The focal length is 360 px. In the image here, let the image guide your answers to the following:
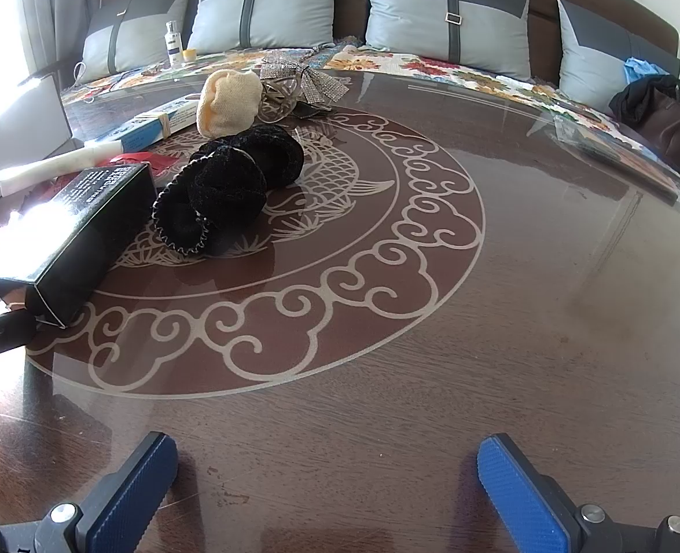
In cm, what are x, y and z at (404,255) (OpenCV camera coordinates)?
(3.2, -1.1, 17.7)

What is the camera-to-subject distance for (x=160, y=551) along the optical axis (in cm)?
7.8

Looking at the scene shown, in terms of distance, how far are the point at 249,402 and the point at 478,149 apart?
27.6cm

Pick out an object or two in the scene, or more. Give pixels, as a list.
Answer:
- glass-topped table (493, 341)

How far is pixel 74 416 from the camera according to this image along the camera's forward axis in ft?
0.35

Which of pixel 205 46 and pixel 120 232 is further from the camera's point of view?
pixel 205 46

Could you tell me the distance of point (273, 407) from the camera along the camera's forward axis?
118 millimetres

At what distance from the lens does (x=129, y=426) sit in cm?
10.8

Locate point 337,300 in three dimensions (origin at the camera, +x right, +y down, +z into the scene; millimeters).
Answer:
(-1, 10, 154)

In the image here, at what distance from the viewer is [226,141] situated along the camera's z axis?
19.7 centimetres

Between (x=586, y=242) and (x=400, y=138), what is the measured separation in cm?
16.9

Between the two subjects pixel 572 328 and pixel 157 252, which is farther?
pixel 157 252

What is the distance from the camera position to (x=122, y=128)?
0.26m

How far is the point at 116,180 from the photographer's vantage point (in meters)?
0.17

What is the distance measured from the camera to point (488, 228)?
0.653ft

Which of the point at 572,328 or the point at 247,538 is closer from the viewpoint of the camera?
the point at 247,538

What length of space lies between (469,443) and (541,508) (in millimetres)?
50
